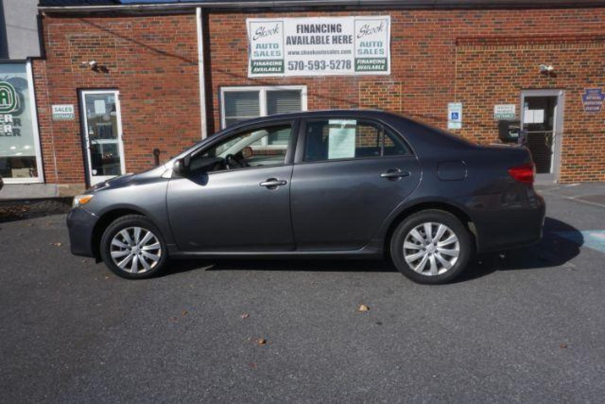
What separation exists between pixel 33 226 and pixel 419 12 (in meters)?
8.38

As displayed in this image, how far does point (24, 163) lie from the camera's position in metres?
10.8

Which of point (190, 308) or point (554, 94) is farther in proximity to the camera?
point (554, 94)

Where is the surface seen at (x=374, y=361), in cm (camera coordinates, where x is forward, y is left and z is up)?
(309, -46, -102)

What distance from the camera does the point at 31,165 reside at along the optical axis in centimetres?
1080

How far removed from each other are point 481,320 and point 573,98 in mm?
8614

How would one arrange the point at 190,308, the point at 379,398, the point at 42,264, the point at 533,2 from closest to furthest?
the point at 379,398, the point at 190,308, the point at 42,264, the point at 533,2

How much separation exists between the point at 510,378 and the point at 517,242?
6.40 ft

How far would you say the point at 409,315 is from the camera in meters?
3.82

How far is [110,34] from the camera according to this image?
10.2 meters

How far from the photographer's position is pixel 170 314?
12.9ft

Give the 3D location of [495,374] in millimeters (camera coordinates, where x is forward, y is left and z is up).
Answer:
(2898, -1164, -1037)

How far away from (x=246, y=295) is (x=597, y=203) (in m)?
6.81

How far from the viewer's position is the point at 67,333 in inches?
143

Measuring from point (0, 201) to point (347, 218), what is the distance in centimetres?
841

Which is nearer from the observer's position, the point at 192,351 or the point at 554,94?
the point at 192,351

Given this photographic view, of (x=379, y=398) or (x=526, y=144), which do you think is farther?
(x=526, y=144)

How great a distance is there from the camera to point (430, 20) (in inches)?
397

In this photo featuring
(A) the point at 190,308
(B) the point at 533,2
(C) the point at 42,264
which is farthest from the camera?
(B) the point at 533,2

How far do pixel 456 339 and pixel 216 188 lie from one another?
2514 millimetres

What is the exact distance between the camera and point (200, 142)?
4828mm

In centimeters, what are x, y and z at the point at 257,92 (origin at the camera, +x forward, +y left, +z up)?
(1045, 98, 237)

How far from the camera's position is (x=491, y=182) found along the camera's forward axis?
441 cm
